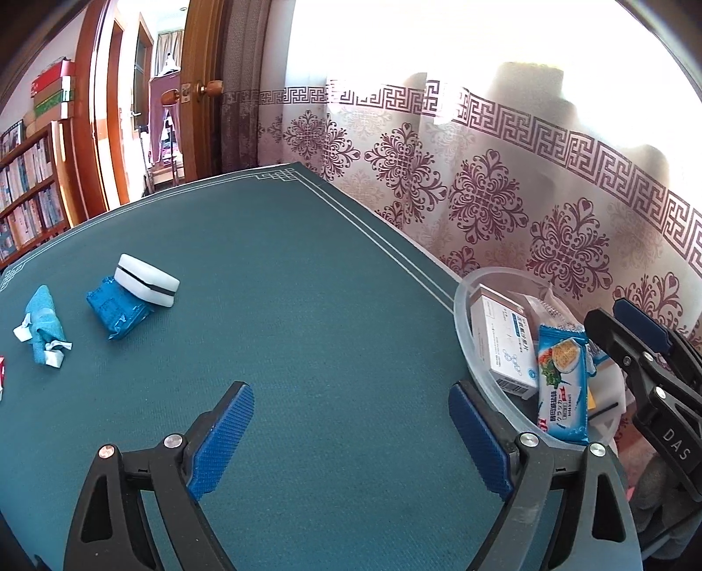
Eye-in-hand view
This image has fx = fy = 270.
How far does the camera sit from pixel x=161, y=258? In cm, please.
26.2 centimetres

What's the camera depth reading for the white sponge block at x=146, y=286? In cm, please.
18.1 centimetres

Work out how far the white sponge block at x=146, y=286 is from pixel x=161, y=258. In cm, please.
10.7 centimetres

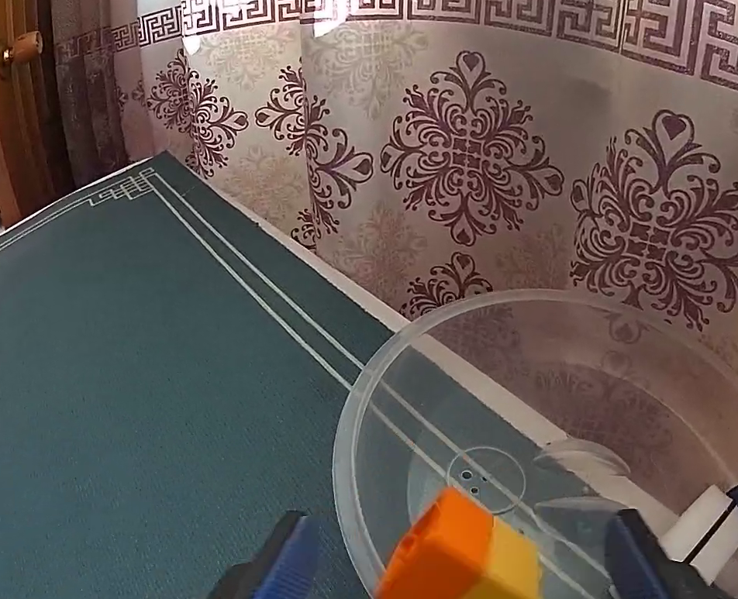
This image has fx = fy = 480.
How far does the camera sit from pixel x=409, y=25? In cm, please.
27.1 centimetres

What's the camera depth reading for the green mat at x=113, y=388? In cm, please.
25.4 centimetres

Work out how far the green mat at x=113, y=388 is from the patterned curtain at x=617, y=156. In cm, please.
30.5 centimetres

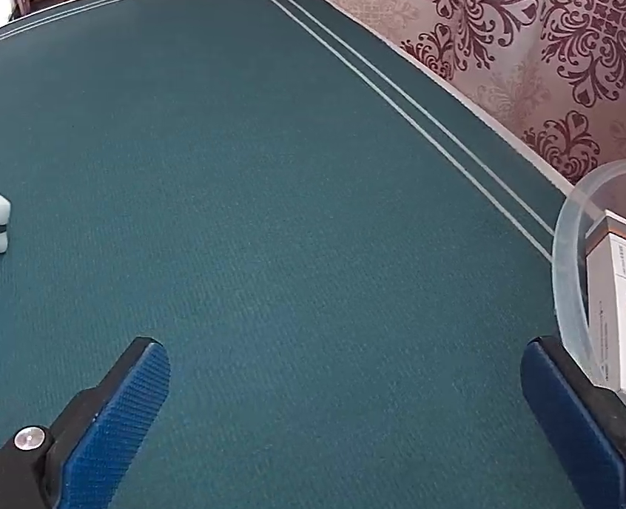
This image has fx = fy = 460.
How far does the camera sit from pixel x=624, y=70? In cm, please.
25.3 centimetres

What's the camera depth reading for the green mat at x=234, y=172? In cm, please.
23.6 centimetres

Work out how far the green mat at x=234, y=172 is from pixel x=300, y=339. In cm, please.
10.2 centimetres

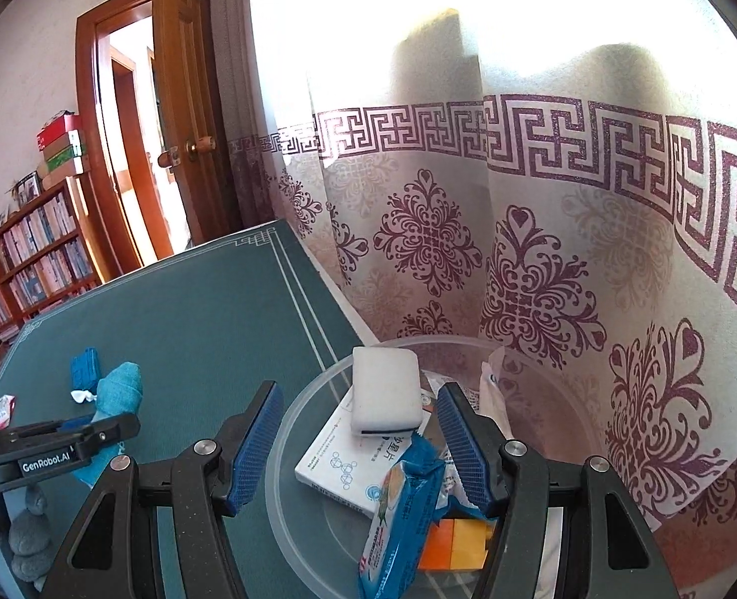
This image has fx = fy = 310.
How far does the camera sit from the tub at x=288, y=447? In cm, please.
18.3 centimetres

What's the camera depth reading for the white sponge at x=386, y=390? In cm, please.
18.8 centimetres

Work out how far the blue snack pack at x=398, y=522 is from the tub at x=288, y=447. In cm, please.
9.5 centimetres

